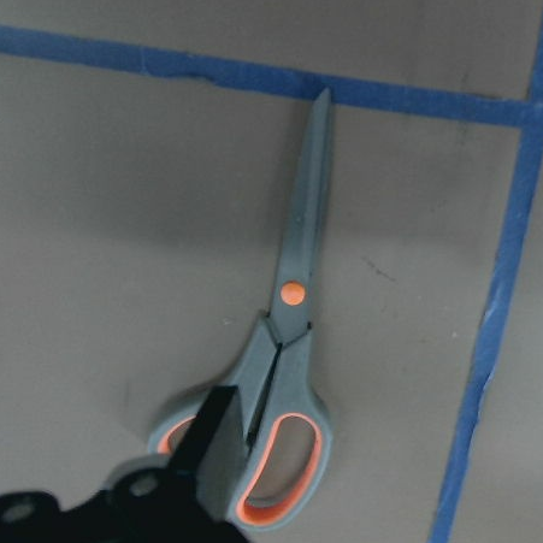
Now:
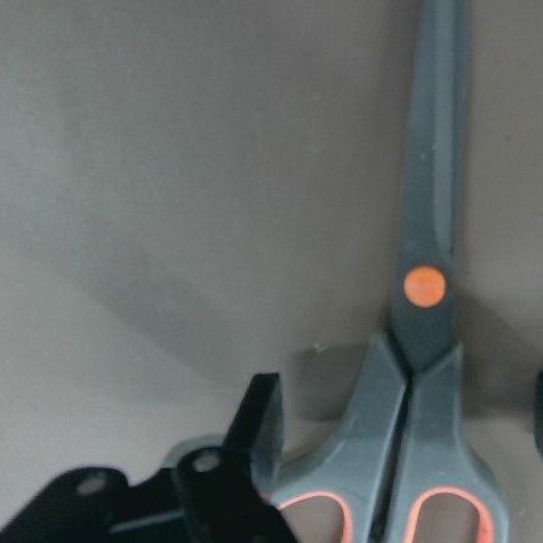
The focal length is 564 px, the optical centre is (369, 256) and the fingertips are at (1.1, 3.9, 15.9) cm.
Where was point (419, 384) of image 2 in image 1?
[284, 351]
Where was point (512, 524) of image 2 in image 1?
[335, 439]
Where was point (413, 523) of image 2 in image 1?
[274, 432]
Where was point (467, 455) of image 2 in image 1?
[310, 395]
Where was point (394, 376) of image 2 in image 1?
[269, 344]
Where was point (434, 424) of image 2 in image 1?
[291, 375]
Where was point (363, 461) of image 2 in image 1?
[246, 393]
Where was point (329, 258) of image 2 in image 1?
[237, 268]
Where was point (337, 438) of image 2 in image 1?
[231, 377]
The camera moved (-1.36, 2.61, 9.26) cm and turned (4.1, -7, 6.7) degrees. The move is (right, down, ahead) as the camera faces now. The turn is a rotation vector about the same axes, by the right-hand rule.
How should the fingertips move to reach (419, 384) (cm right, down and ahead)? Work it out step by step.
In image 1: (284, 351)
Lens distortion: small
With the camera's turn undone = (284, 351) rotated by (-4.1, 7, -6.7) degrees = (367, 397)
Parallax in x = 367 - 419 = -52 px
Pixels from centre = 367 - 369 = -2 px
Depth = (focal length * move right - pixels from centre * move ahead) / parallax = (564 * (-1.36) - (-2) * 9.26) / (-52) = (-767.04 - (-18.52)) / (-52) = -748.52 / (-52) = 14.4 cm
Right of the camera = (x - centre x) * depth / focal length = (419 - 369) * 14.4 / 564 = 1.3 cm
Down from the camera = (y - centre y) * depth / focal length = (384 - 256) * 14.4 / 564 = 3.3 cm
From the fingertips = (right, down, depth) - fingertips = (1.3, 3.3, 14.4) - (1.1, 3.9, 15.9) = (0.2, -0.6, -1.5) cm
If I closed now, would that point be between the fingertips? yes
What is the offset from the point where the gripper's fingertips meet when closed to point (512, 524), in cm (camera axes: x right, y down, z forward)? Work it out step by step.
In image 1: (335, 439)
Lens distortion: small
With the camera's turn undone = (335, 439) rotated by (-4.1, 7, -6.7) degrees = (429, 484)
Parallax in x = 429 - 512 = -83 px
Pixels from centre = 429 - 369 = 60 px
Depth = (focal length * move right - pixels from centre * move ahead) / parallax = (564 * (-1.36) - 60 * 9.26) / (-83) = (-767.04 - 555.6) / (-83) = -1322.64 / (-83) = 15.9 cm
Right of the camera = (x - centre x) * depth / focal length = (512 - 369) * 15.9 / 564 = 4.0 cm
Down from the camera = (y - centre y) * depth / focal length = (524 - 256) * 15.9 / 564 = 7.6 cm
From the fingertips = (right, down, depth) - fingertips = (4.0, 7.6, 15.9) - (1.1, 3.9, 15.9) = (2.9, 3.7, 0.0) cm
If I closed now, would that point be between the fingertips? no
